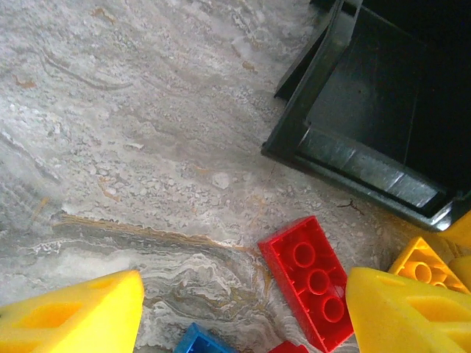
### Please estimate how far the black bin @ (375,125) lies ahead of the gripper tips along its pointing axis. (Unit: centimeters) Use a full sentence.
Along where the gripper points, the separation between its tips and the black bin @ (375,125) is 14.1 cm.

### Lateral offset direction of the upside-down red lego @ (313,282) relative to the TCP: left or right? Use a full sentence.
In the photo, the upside-down red lego @ (313,282) is found to the right of the gripper.

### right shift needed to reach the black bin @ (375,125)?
Yes.

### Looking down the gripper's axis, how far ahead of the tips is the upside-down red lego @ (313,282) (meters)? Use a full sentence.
The gripper's remaining advance to be level with the upside-down red lego @ (313,282) is 0.049 m.

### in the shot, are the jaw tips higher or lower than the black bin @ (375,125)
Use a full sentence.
In the shot, the jaw tips appear lower than the black bin @ (375,125).

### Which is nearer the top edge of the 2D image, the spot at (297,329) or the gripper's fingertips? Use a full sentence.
The gripper's fingertips are nearer the top of the 2D image than the spot at (297,329).

